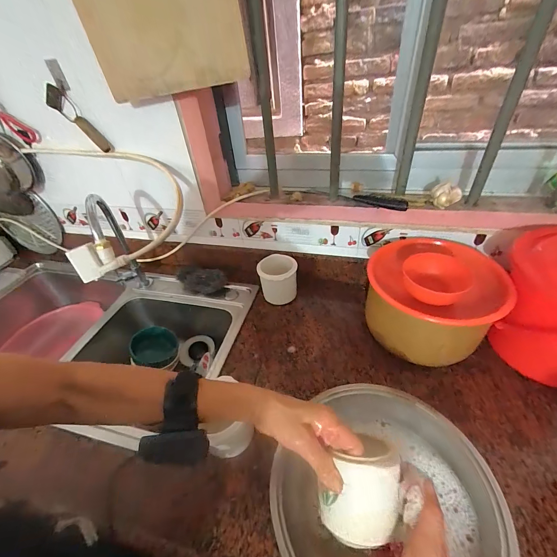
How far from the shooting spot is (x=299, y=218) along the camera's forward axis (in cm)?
66.0

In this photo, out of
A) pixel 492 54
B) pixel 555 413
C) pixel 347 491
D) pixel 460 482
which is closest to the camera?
pixel 347 491

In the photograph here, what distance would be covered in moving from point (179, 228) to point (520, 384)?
0.814m

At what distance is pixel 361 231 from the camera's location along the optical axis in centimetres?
63.5

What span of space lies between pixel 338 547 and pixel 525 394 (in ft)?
1.295

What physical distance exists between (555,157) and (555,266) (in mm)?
277

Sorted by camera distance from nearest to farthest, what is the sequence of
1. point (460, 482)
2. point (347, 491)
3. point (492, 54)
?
point (347, 491)
point (460, 482)
point (492, 54)

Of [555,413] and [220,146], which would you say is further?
[220,146]

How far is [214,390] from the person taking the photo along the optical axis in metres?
0.326

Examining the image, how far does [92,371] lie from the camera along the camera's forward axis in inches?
12.14

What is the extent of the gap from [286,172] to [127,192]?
0.416 m

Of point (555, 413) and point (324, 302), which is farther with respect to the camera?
point (324, 302)

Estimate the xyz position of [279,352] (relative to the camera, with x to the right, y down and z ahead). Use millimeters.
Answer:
(1, 156, 593)

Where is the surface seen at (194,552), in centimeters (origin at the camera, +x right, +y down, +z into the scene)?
(-11.1, 36.0, 36.9)

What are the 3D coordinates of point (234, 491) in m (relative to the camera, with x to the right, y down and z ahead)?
(-0.066, 0.316, 0.417)

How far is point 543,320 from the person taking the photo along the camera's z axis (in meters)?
0.437

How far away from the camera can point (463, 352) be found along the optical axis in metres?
0.493

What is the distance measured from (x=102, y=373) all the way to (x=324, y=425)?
25.2cm

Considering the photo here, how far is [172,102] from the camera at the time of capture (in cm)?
53.7

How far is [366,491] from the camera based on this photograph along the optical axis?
0.968 feet

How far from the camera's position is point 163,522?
0.392 meters

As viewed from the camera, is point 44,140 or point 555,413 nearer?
point 555,413

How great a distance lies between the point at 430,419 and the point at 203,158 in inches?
26.27
